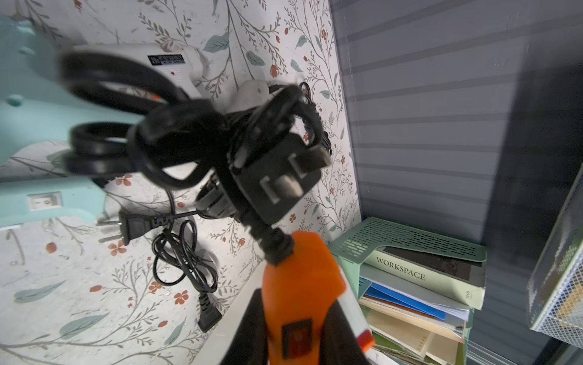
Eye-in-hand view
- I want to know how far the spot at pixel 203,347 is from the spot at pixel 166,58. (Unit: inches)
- 12.7 in.
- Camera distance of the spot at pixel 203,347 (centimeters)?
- 27.4 cm.
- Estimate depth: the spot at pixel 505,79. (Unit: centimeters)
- 31.7 cm.
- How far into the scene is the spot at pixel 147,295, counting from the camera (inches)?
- 8.6 in.
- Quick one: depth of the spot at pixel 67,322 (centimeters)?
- 17.5 cm.
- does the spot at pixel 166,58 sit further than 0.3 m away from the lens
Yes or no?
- No.
